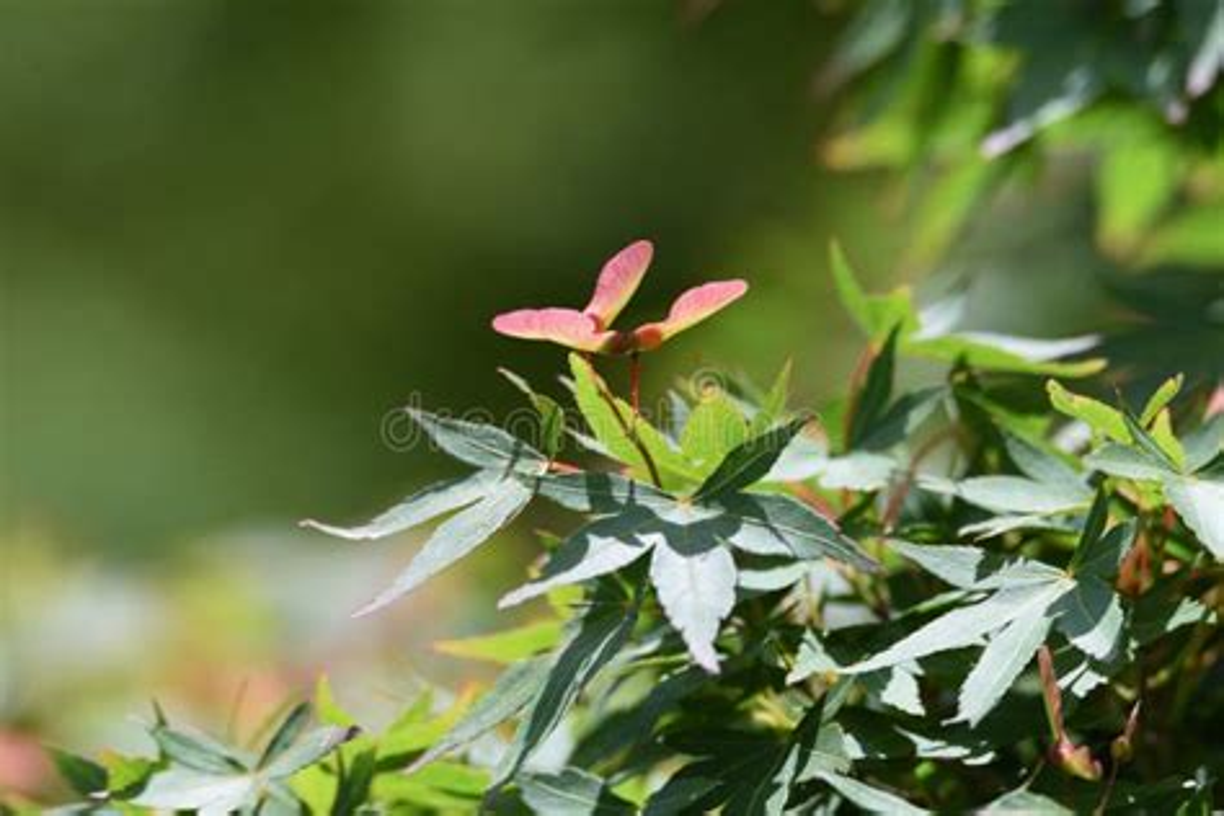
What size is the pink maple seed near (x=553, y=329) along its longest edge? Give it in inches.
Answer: 0.6
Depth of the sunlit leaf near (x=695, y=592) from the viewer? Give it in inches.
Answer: 14.1
